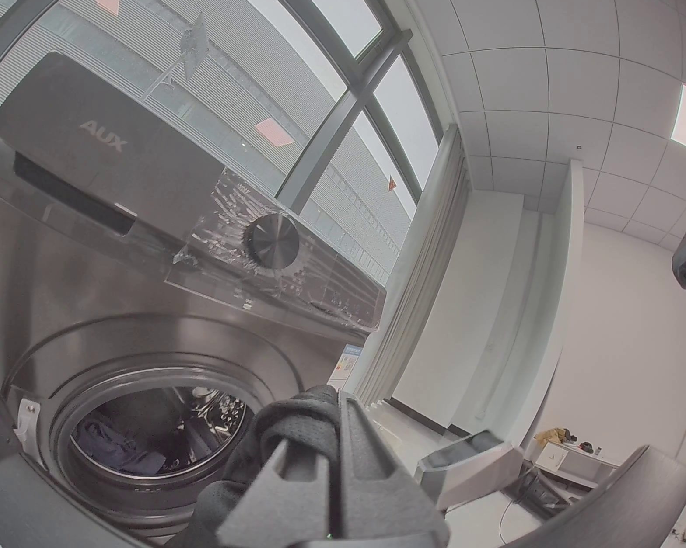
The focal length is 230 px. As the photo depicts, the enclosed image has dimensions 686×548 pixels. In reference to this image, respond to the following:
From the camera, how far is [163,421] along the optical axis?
1.313 feet

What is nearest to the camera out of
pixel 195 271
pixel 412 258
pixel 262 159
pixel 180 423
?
pixel 195 271

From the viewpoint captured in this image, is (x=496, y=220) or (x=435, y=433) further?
(x=496, y=220)

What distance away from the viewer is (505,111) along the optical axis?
4.784ft

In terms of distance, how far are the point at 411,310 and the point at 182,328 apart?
1.968 metres

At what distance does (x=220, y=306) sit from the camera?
213mm

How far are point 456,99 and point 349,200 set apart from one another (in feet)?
4.972

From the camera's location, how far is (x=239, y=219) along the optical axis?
206 mm

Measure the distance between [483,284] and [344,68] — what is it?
7.912ft

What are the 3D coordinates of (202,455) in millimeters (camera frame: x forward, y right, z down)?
(357, -302, 403)

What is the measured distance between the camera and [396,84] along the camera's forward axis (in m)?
1.375

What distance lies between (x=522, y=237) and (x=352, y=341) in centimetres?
296.7

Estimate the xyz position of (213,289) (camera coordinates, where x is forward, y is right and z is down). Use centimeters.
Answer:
(20.2, -12.7, 1.5)

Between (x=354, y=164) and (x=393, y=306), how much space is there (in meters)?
1.037

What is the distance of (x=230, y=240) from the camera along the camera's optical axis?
20.1 cm

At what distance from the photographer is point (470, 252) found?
8.210ft

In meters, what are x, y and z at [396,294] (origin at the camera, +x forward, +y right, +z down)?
(1.668, 0.396, 0.151)

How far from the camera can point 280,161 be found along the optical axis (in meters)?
1.039

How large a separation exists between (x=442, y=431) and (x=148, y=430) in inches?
100.24

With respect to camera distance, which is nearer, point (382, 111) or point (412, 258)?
point (382, 111)

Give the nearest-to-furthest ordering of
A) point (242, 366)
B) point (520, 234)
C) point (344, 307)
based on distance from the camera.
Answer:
point (242, 366), point (344, 307), point (520, 234)

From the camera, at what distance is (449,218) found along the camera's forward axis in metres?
2.219
